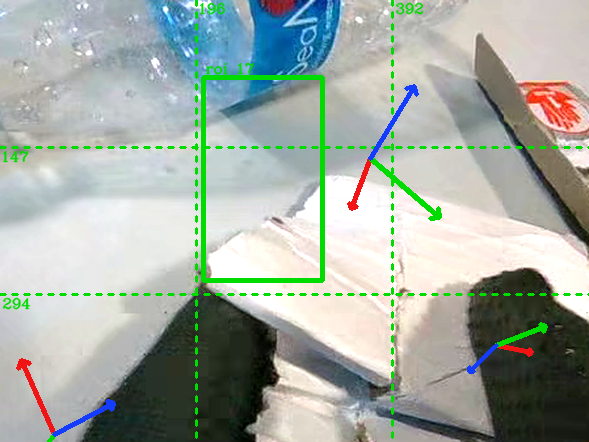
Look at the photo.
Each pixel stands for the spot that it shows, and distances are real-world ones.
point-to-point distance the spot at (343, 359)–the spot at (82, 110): 8 centimeters
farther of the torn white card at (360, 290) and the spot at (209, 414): the torn white card at (360, 290)
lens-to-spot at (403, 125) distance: 16 centimeters
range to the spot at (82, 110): 12 centimeters
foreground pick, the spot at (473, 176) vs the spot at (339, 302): the spot at (339, 302)
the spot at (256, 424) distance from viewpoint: 7 centimeters
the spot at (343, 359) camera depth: 8 centimeters
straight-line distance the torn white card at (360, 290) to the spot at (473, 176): 7 centimeters
